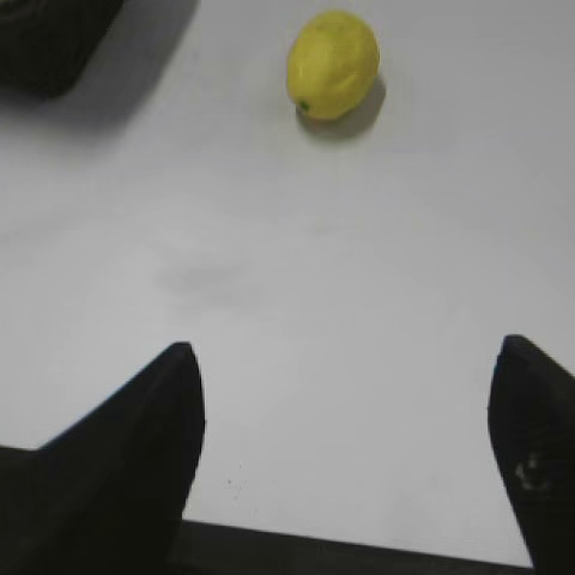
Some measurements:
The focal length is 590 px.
Input: where's the lemon at x=332, y=61 from the tool tip, lateral vertical and depth
Report lengths in mm.
Output: 7 mm to the left, 35 mm up and 311 mm forward
Input: In image terms, is the basket at x=32, y=54 left of the end effector? Yes or no?
Output: yes
Input: How far must you still advance to be level with the basket at x=32, y=54? Report lengths in mm.
Output: 305 mm
Input: How far vertically does the basket at x=32, y=54 sit from the gripper's forward line, in the gripper's own frame? Report lengths in mm.
Output: 40 mm up
